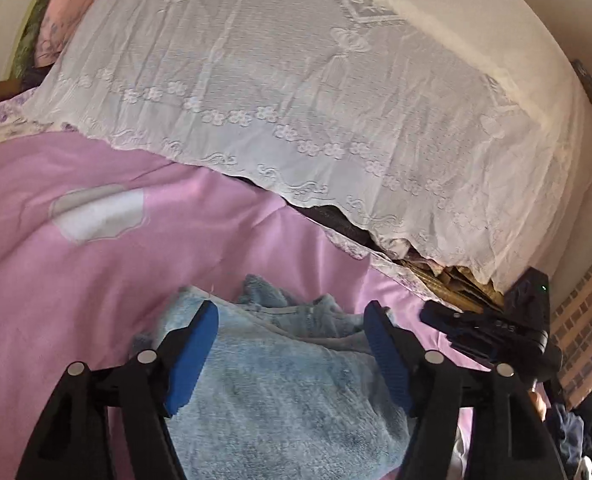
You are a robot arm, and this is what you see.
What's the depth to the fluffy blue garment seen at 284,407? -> 7 in.
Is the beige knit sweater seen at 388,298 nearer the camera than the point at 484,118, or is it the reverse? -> This photo doesn't show any beige knit sweater.
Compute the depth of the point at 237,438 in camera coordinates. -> 5 in.
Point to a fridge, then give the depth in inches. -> I can't see the fridge here.
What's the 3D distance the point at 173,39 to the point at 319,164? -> 18 in.
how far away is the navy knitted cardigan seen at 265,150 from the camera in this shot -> I can't spot any navy knitted cardigan.
